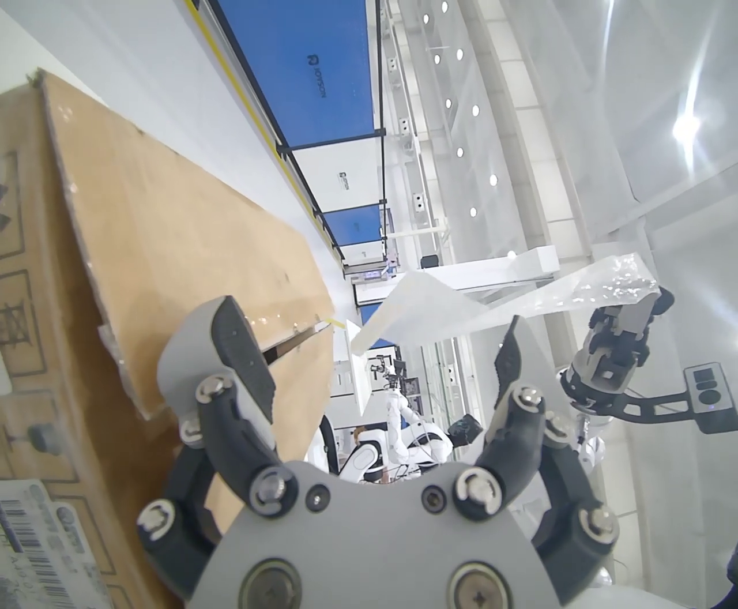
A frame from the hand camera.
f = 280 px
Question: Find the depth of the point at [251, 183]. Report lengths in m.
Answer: Its depth is about 2.111 m.

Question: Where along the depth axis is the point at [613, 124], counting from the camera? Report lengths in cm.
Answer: Looks like 392.7 cm.

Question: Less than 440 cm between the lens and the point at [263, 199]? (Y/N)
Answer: Y.

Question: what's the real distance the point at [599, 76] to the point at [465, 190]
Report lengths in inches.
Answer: Roughly 133.3 in in a straight line.

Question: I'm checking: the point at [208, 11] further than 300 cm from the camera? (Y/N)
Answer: N.

